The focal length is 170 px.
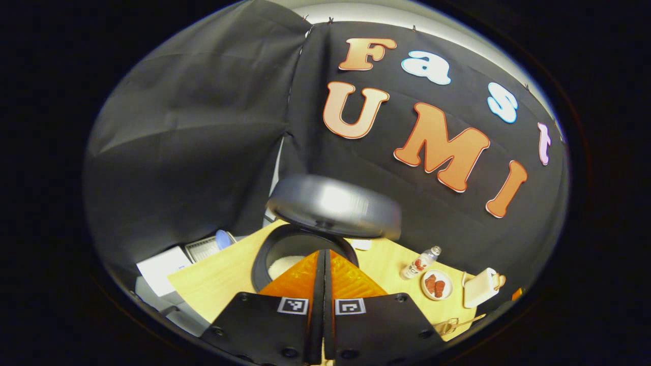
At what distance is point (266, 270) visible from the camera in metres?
0.275

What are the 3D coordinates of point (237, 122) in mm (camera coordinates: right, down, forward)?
(-402, -322, 615)

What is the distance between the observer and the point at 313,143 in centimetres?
87.6

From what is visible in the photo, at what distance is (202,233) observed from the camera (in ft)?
2.560

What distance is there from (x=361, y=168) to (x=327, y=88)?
0.528 metres

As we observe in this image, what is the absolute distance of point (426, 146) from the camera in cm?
56.5

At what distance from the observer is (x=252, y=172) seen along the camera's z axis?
0.859 metres

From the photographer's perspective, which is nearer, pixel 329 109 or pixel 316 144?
pixel 329 109

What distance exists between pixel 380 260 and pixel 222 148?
85.5 cm

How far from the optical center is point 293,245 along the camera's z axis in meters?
0.391

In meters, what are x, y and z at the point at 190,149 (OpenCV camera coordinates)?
(-0.525, -0.153, 0.458)

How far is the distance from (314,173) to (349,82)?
59.9cm

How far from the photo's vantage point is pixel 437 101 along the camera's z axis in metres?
0.484

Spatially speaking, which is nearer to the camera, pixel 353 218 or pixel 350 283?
pixel 350 283

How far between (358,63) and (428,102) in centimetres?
42.3

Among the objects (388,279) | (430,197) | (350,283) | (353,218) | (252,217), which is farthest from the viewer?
(252,217)

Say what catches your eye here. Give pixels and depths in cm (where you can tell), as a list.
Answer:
- lid [333, 206]
- open pot [261, 257]: 29.7 cm

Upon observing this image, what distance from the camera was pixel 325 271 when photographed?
100 mm
